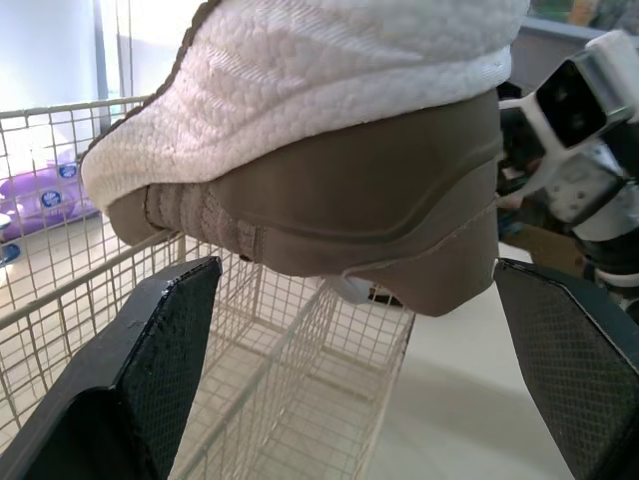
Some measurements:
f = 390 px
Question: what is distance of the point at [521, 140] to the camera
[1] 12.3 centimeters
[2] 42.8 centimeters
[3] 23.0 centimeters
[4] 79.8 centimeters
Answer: 3

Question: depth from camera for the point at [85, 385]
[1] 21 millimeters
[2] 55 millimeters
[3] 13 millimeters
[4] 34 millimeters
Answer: 2

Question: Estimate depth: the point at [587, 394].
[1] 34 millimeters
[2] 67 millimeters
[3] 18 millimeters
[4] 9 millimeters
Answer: 2

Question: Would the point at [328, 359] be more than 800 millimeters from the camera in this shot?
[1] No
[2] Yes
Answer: 1

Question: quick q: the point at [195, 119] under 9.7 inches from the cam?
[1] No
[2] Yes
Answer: 2

